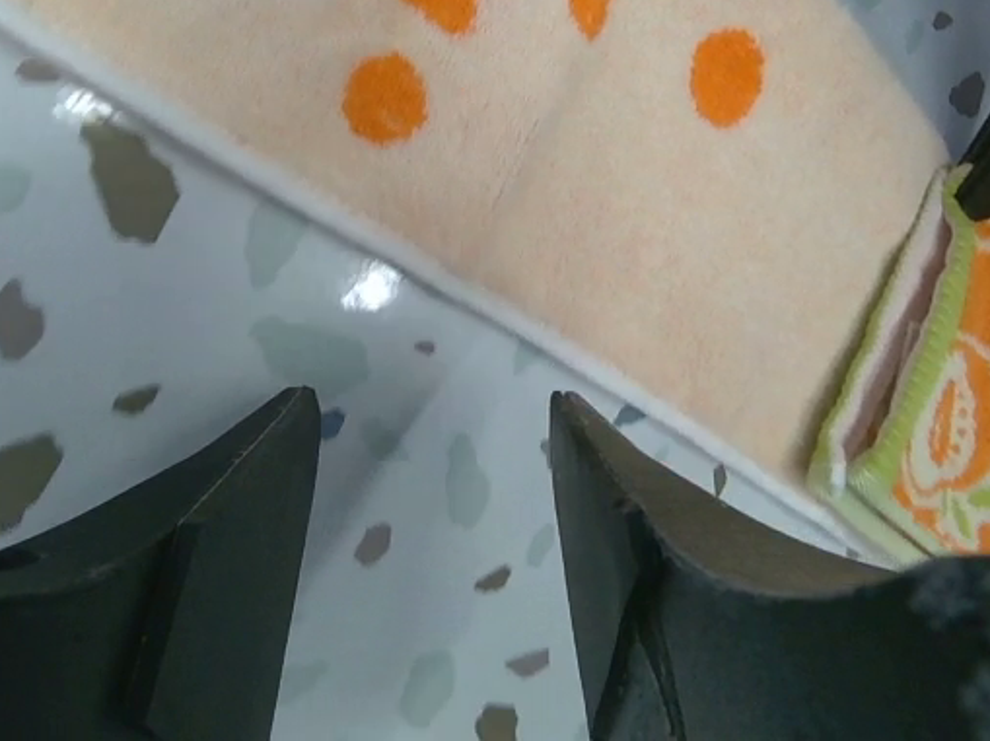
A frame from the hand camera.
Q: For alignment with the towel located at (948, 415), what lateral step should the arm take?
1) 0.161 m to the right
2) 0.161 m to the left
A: 1)
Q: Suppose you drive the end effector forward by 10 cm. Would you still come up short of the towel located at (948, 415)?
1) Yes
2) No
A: 2)
